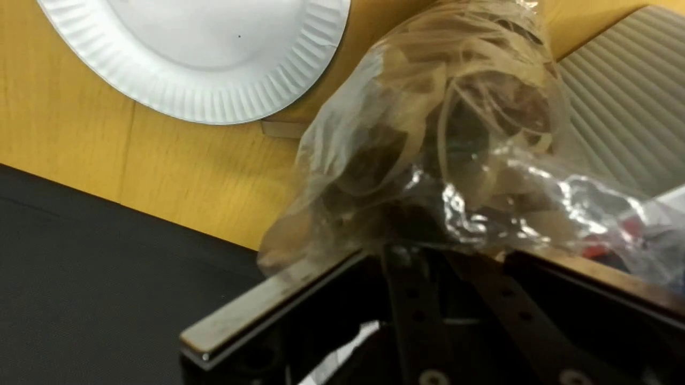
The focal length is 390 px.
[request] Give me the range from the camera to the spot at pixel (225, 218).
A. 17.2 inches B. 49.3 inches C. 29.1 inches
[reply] A.
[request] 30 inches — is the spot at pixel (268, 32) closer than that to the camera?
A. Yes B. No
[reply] A.
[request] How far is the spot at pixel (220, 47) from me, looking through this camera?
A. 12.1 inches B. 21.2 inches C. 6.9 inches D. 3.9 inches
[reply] A.
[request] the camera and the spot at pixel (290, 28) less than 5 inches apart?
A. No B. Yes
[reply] A.
